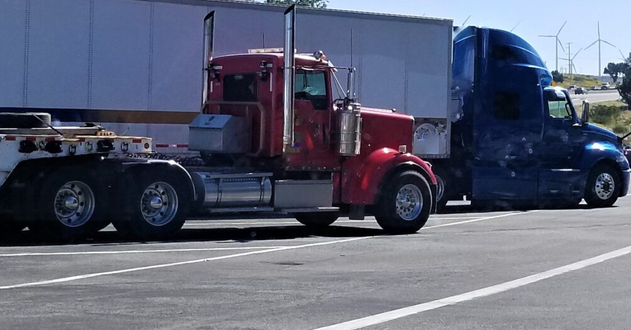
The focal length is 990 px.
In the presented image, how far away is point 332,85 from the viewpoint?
1603 centimetres

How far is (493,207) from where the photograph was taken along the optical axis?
74.8 feet

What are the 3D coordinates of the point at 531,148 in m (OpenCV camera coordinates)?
(4.78, -0.37, 21.81)

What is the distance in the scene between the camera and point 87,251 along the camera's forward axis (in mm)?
12715

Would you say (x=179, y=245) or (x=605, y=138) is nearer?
(x=179, y=245)

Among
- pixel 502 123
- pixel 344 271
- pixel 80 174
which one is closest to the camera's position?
pixel 344 271

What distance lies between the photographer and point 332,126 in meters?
16.0

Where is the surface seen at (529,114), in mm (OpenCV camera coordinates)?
(4731, -1119, 21760)

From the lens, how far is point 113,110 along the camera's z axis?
56.6 feet

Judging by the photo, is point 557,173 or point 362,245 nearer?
point 362,245

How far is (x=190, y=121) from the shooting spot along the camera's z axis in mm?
17784

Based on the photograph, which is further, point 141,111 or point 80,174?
point 141,111

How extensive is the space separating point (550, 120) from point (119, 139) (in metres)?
11.3

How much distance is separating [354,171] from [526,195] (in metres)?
6.54

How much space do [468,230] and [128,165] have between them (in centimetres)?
612

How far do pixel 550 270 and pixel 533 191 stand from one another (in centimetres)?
1001

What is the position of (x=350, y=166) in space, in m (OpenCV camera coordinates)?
(0.58, 0.03, 16.33)

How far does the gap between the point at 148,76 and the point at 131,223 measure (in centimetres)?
416

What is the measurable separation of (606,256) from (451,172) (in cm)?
798

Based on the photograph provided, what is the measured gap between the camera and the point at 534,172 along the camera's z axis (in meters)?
21.7

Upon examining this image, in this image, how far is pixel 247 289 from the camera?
997cm

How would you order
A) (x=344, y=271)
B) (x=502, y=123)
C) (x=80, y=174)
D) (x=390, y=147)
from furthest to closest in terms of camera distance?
(x=502, y=123) → (x=390, y=147) → (x=80, y=174) → (x=344, y=271)

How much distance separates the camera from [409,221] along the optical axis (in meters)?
16.4
